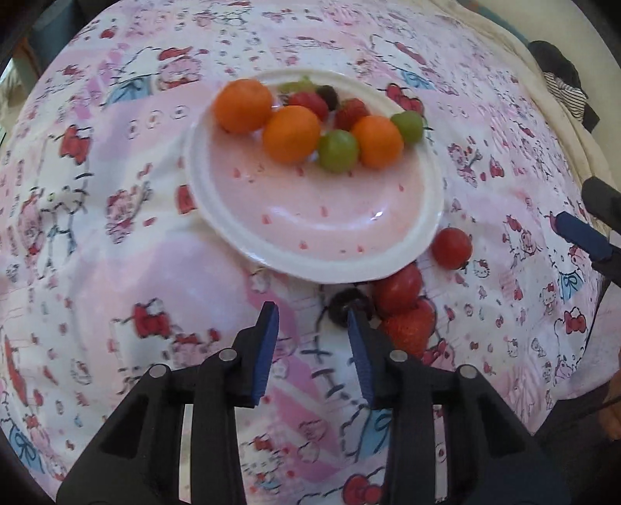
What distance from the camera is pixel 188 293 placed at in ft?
0.390

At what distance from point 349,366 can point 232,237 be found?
3.97 inches

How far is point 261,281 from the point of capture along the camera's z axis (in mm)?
135

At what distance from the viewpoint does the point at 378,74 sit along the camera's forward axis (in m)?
0.201

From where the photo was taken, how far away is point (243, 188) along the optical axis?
15.7cm

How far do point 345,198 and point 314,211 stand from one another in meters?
0.028

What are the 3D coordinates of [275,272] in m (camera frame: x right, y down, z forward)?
(-0.021, 0.013, 0.138)

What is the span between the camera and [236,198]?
0.490ft

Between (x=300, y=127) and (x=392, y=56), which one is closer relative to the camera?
(x=300, y=127)

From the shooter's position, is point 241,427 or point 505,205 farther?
point 505,205

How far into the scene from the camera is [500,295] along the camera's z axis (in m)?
0.168

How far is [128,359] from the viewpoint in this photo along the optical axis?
0.096 m

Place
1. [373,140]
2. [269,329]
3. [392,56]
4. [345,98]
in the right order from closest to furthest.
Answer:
[269,329]
[373,140]
[345,98]
[392,56]

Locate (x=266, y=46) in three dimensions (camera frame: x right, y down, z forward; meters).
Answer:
(-0.052, -0.230, 0.195)

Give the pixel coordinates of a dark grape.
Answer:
(342,307)

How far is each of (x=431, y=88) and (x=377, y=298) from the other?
0.274 meters

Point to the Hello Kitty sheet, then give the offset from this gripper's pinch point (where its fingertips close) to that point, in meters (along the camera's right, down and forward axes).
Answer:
(117, 233), offset (-0.134, -0.046, -0.007)

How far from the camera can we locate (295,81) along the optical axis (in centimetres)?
18.1

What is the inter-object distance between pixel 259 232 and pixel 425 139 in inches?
6.66
